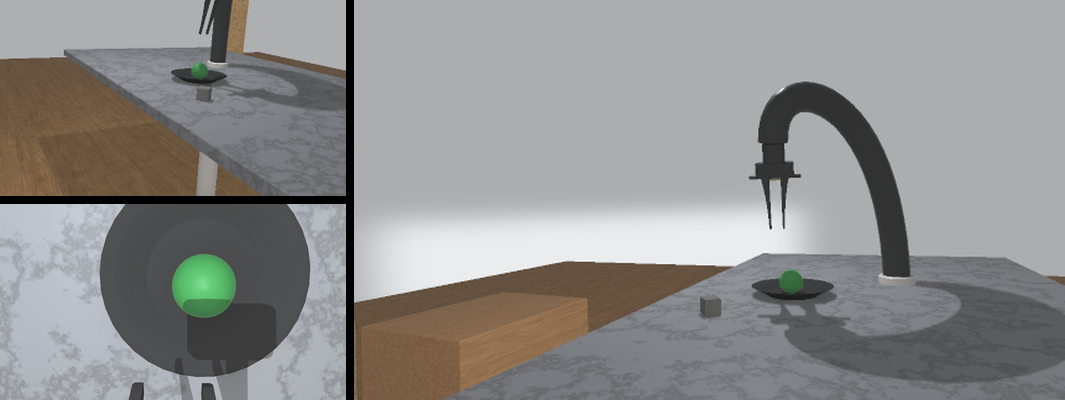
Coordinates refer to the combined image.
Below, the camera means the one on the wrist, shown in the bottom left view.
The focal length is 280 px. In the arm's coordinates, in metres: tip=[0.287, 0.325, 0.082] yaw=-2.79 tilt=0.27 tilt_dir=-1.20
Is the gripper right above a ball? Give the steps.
Ball: at (204, 285)
Spot straight below the gripper: (174, 312)
Gap right in the image ≈ 0.024 m
Gap up in the image ≈ 0.035 m
Image right, in the arm's axes = (cos(yaw), sin(yaw)) = (cos(-2.79), sin(-2.79)) = (-0.939, -0.344)
Image up, in the arm's axes = (-sin(yaw), cos(yaw)) = (0.344, -0.939)
Move = gap right × image right + gap up × image up = 0.024 × (-0.939, -0.344) + 0.035 × (0.344, -0.939) = (-0.010, -0.041) m
Target = tip + move = (0.287, 0.325) + (-0.010, -0.041) = (0.277, 0.284) m
Length of the move = √((-0.010)² + (-0.041)²) = 0.042 m
Lined up (within 0.02 m)? 0.042 ≥ 0.02, so no
